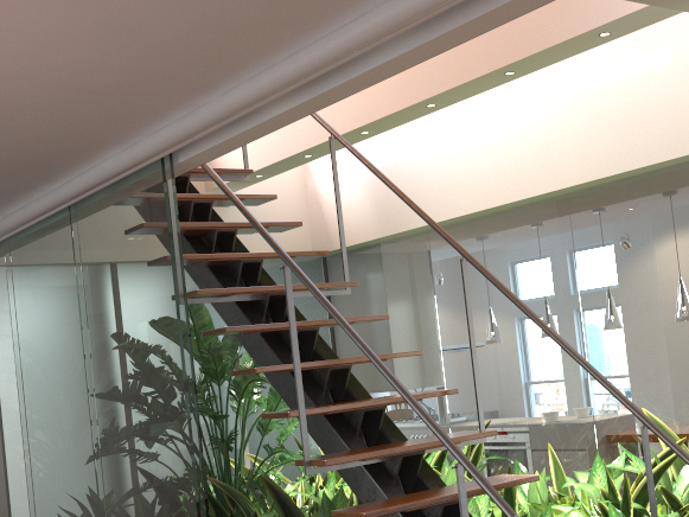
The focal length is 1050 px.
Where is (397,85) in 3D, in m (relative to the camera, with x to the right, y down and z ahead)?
(0.27, -0.85, 5.22)

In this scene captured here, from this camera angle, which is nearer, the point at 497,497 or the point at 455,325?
the point at 497,497

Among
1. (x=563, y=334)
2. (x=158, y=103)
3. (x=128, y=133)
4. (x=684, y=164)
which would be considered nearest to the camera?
(x=158, y=103)

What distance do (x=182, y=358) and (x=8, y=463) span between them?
2241 mm

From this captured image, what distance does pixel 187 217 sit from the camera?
495 cm

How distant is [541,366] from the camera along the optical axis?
5715 millimetres

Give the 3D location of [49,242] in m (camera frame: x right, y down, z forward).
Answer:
(-1.30, -0.07, 4.78)

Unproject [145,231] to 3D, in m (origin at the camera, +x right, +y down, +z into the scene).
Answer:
(-0.73, -0.09, 3.94)

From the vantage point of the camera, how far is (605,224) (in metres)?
5.31

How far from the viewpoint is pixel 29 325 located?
505cm

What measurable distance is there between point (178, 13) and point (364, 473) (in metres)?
1.84

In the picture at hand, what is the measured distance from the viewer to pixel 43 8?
2.43m

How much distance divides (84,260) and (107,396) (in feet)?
1.89

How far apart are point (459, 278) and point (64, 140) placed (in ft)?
10.2

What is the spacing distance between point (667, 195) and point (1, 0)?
3487 millimetres

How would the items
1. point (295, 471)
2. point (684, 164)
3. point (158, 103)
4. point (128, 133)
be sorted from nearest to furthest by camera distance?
point (158, 103) < point (128, 133) < point (684, 164) < point (295, 471)

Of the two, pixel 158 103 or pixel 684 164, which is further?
pixel 684 164

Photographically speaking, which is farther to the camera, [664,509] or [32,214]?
[32,214]

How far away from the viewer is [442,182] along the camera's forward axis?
20.2 feet

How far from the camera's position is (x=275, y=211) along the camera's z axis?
7213mm

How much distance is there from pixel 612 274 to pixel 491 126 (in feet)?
3.62

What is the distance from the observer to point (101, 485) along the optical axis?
14.4 feet

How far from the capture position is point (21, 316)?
513cm
